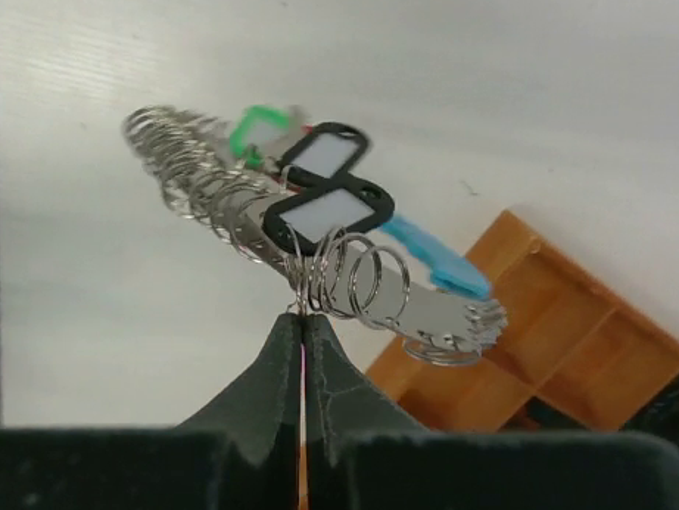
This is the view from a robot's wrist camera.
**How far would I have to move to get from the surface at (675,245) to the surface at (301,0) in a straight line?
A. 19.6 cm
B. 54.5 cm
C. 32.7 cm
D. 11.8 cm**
C

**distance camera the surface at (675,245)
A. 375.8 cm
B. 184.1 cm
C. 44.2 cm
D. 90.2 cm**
C

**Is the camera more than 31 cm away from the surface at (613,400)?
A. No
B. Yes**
B

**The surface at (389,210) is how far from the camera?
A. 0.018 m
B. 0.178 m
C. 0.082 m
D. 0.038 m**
B

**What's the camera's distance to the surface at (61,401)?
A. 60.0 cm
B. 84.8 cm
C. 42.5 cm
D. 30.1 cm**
C

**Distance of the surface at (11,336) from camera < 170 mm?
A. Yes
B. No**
B

